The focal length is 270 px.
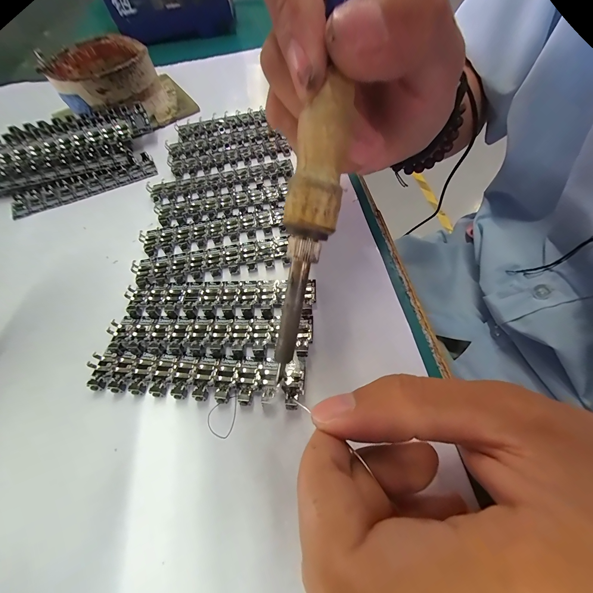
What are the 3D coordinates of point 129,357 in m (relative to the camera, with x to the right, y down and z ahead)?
(-0.090, 0.033, 0.146)

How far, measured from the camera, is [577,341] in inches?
8.73

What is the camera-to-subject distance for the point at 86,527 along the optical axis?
0.371 ft

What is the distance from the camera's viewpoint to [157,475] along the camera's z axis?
120mm

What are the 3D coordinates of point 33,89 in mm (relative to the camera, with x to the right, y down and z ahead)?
(-309, -244, 320)

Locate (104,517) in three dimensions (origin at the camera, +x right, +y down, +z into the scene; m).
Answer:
(-0.081, 0.093, 0.115)

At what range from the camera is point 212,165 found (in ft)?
0.73

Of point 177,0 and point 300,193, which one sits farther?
point 177,0

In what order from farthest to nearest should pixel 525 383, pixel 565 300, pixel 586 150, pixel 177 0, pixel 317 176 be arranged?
pixel 177 0 → pixel 525 383 → pixel 565 300 → pixel 586 150 → pixel 317 176

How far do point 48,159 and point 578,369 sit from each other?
1.494ft

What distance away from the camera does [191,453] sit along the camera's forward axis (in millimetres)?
123

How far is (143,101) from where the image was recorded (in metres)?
0.24

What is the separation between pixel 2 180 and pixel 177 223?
5.88 inches

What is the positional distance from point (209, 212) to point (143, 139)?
0.403 feet

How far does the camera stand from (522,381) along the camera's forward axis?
26.5 centimetres

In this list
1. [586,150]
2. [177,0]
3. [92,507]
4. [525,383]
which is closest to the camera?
[92,507]

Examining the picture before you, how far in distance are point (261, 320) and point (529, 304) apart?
250 millimetres

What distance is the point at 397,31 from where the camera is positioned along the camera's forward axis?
0.269ft

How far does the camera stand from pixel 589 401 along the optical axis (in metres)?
0.22

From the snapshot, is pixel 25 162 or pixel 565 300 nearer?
pixel 25 162

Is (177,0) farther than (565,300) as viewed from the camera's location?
Yes

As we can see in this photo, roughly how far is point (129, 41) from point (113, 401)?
1.031 ft

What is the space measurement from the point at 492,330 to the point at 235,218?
0.891ft
